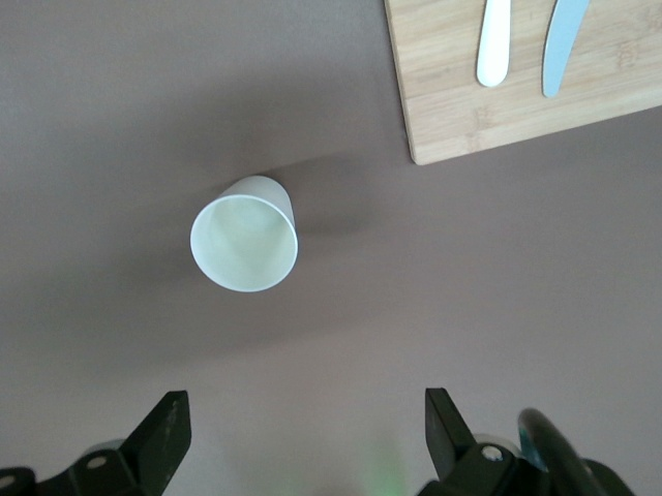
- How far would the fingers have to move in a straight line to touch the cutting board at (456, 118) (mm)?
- 247 mm
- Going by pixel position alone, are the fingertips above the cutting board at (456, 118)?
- No
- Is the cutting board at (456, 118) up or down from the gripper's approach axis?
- Up
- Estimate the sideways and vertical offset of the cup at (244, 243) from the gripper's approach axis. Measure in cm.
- Left: 6.3 cm, up: 4.4 cm
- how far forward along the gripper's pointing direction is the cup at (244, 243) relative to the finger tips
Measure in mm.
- 185 mm
